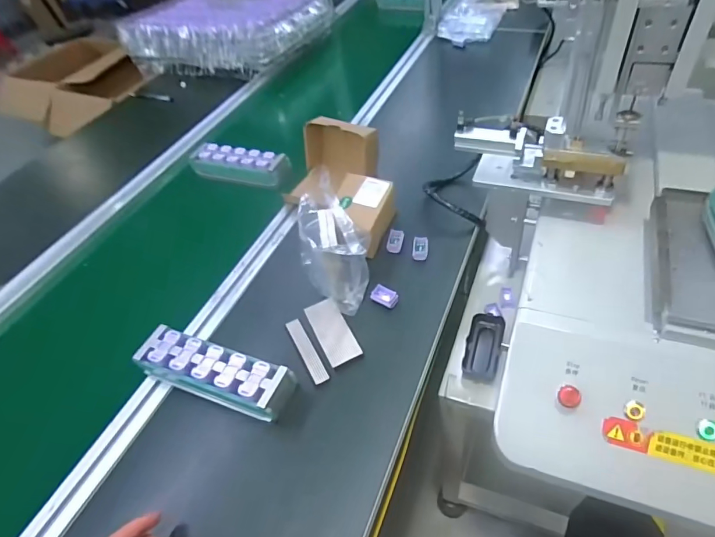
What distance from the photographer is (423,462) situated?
1.099 meters

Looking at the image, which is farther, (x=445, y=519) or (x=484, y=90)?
(x=484, y=90)

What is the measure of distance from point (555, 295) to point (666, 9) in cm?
31.0

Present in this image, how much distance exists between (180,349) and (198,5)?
119.7 cm

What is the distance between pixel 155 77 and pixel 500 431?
1.237 m

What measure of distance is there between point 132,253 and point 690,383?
950mm

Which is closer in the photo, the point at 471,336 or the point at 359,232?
the point at 359,232

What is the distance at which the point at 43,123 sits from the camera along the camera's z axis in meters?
2.371

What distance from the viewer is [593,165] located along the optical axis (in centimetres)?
51.2

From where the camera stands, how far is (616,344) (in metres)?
0.446

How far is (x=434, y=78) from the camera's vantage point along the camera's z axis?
45.89 inches

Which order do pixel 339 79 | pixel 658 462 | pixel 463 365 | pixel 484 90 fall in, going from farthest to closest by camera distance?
pixel 339 79 > pixel 484 90 > pixel 463 365 > pixel 658 462

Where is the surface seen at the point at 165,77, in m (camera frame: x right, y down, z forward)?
(-0.504, -0.503, 1.203)

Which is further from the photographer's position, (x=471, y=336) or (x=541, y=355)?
(x=471, y=336)

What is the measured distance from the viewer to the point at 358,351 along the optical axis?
54.6 cm

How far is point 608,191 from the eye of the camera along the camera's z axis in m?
0.532

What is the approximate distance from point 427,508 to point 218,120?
1.086 meters

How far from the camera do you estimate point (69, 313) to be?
0.808 m

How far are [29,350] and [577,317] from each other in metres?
0.859

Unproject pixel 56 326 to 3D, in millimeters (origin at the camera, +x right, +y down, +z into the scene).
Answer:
(-523, 105, 793)

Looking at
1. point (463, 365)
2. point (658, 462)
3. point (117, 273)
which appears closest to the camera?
point (658, 462)

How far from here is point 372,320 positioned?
1.889 feet

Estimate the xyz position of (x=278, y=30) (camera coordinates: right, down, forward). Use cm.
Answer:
(-18.8, -58.2, 108.9)
